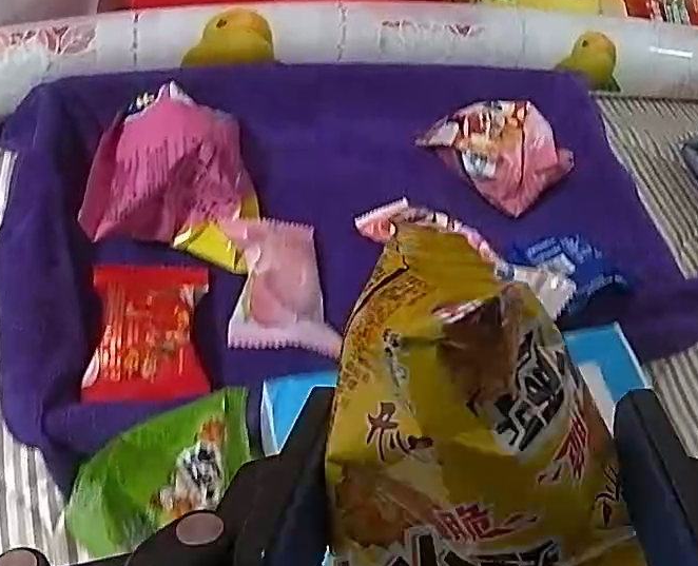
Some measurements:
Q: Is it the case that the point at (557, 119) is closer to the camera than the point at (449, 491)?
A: no
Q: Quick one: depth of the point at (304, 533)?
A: about 8.9 cm
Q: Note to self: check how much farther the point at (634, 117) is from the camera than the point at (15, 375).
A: about 23.2 cm
